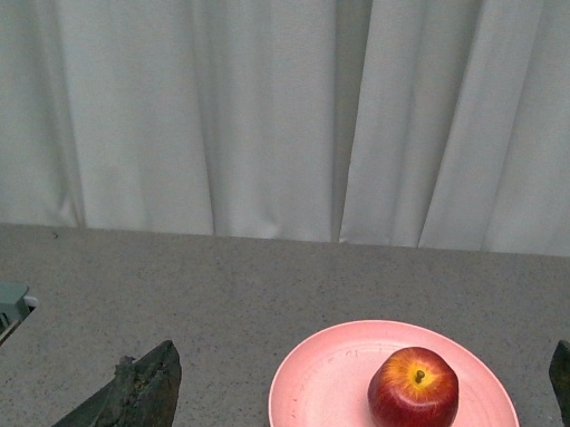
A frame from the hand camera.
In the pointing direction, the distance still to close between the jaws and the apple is 18.8 centimetres.
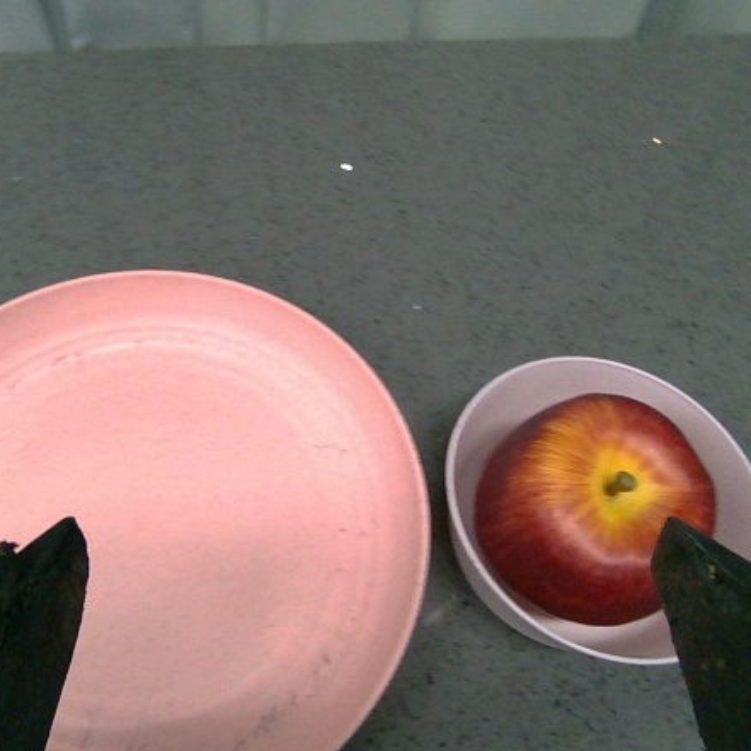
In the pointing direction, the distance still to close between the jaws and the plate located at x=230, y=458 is 16.4 centimetres.
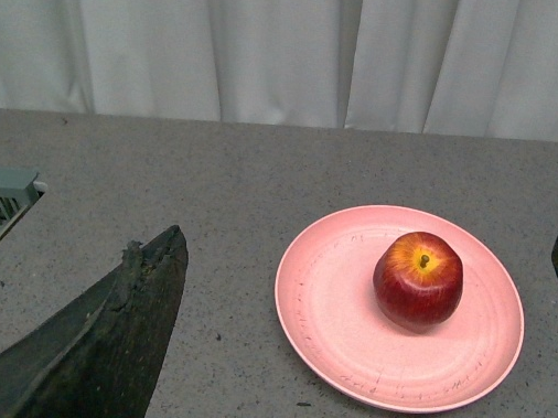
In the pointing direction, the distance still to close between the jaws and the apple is 18.7 centimetres.
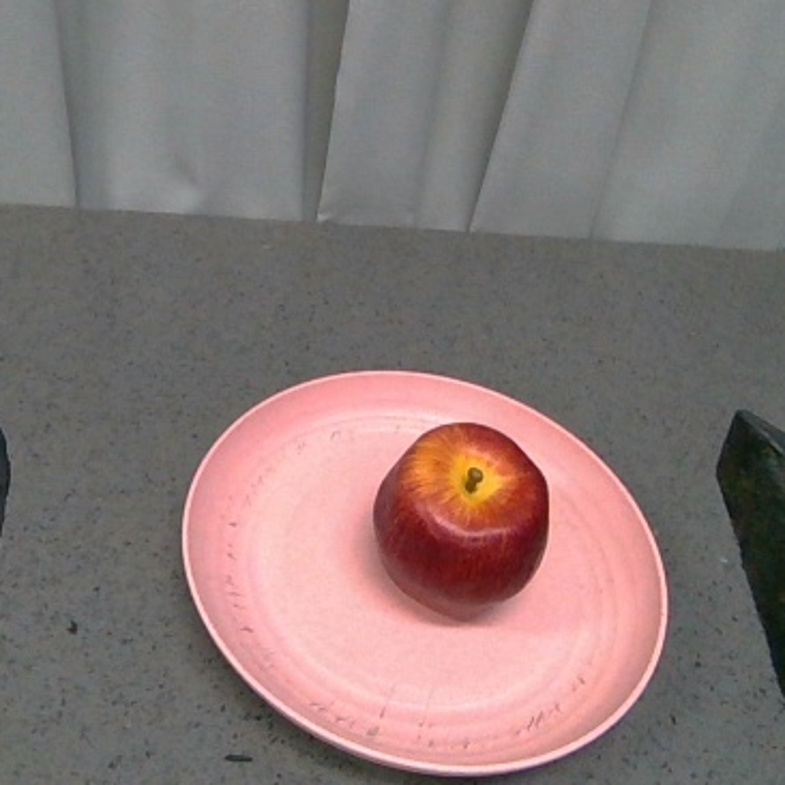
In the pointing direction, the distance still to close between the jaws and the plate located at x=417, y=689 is 15.2 centimetres.
